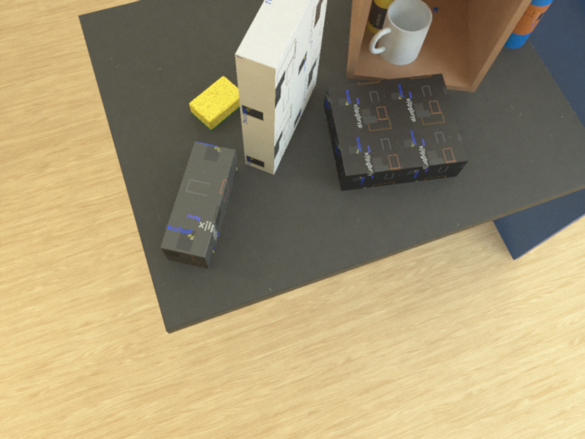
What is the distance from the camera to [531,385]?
143.7 cm

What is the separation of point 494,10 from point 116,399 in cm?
126.1

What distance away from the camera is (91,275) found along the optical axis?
1497mm

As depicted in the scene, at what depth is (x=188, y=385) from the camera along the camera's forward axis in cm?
140.1

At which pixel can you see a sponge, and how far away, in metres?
[216, 103], 0.943 metres

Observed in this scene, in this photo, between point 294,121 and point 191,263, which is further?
point 294,121

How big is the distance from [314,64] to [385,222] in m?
0.300

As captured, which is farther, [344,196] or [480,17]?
[480,17]

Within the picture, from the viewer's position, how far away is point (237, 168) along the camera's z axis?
934 mm

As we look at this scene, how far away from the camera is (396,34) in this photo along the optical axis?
3.103 ft

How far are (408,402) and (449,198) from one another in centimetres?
71.2

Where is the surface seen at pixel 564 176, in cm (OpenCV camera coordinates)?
(49.7, -7.8, 95.6)

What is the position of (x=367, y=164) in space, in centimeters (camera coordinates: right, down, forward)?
(12.6, -9.3, 87.8)

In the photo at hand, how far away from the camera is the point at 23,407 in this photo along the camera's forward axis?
4.479 feet

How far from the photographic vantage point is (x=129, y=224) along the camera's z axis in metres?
1.556

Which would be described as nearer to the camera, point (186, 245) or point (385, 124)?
point (186, 245)

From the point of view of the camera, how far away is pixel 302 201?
91.8 centimetres

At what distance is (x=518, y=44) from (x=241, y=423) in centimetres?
110.8
